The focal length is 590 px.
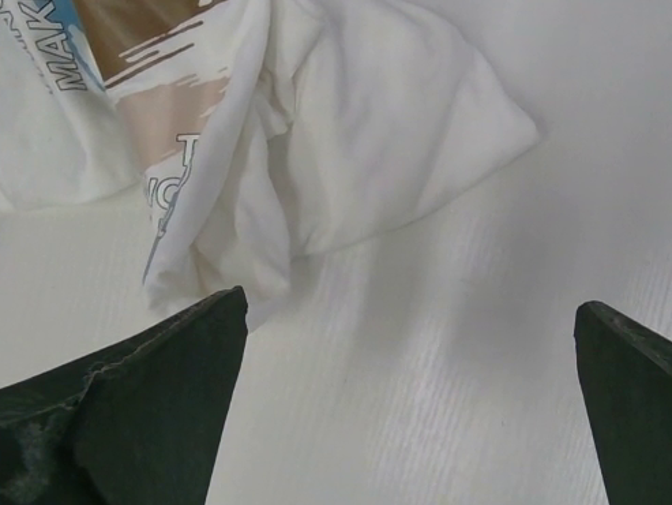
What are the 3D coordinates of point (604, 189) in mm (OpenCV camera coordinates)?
(112, -27, 233)

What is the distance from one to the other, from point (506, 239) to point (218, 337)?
0.491ft

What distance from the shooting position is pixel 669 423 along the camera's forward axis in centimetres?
8.7

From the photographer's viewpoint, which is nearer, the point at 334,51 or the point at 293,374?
the point at 334,51

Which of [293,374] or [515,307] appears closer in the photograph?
[515,307]

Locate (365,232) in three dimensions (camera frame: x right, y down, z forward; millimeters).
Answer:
(14, -9, 263)

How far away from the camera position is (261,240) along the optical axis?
25.1 centimetres

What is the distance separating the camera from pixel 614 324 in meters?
0.12

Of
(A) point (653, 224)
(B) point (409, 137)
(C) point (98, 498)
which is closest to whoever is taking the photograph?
(C) point (98, 498)

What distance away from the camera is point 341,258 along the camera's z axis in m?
0.27

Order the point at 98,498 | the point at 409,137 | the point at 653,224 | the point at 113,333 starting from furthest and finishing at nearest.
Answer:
1. the point at 113,333
2. the point at 409,137
3. the point at 653,224
4. the point at 98,498

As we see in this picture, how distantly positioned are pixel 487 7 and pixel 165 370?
0.21m

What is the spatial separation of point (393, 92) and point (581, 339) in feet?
0.51

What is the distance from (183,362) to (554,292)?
172mm

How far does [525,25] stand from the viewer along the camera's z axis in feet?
0.80

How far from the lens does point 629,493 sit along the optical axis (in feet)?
0.34

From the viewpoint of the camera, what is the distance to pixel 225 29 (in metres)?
0.23

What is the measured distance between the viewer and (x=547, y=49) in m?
0.24

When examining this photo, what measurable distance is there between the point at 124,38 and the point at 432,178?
13.3 cm

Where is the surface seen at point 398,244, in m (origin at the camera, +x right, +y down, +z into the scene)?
(0.028, -0.003, 0.260)

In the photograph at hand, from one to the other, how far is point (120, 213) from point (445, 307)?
163 millimetres

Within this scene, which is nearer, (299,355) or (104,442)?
(104,442)

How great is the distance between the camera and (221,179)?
0.762 feet
